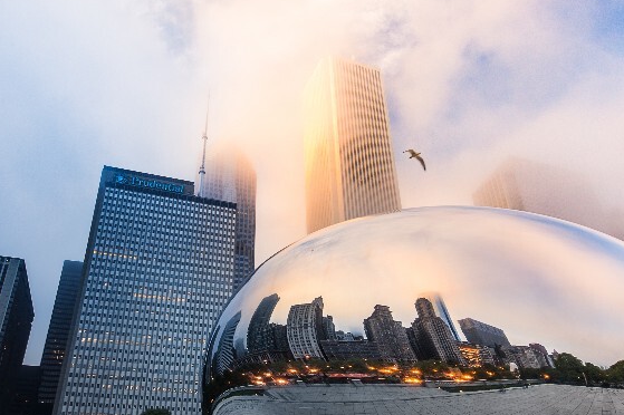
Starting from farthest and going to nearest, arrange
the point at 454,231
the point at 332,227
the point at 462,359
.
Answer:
the point at 332,227 → the point at 454,231 → the point at 462,359

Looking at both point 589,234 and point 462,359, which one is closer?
point 462,359

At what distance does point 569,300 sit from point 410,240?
244 centimetres

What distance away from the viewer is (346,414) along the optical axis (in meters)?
7.82

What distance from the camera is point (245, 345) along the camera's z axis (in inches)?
346

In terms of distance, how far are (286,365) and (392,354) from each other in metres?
1.69

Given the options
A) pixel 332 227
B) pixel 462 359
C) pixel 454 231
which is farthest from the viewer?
pixel 332 227

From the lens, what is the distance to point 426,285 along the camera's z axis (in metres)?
7.86

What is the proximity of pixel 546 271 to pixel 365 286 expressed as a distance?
269 cm

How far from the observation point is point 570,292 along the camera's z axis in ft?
25.4

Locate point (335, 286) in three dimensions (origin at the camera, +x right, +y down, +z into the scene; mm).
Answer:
(364, 1277, 8262)

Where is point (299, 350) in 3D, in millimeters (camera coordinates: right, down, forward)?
(-192, 2253, 8057)

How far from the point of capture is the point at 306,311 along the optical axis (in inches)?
324

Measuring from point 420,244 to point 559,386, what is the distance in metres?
2.76

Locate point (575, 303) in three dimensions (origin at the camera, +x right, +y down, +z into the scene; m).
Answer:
(3.77, 1.42, 7.64)

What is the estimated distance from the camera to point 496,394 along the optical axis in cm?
725

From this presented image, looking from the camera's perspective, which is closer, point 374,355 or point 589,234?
point 374,355

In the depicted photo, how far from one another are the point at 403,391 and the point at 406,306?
3.96 feet

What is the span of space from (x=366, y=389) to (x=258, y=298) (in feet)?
8.18

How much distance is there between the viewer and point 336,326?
7.89m

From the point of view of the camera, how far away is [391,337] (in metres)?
7.61

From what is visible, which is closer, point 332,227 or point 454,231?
point 454,231

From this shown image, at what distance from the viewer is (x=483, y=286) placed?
25.4 feet
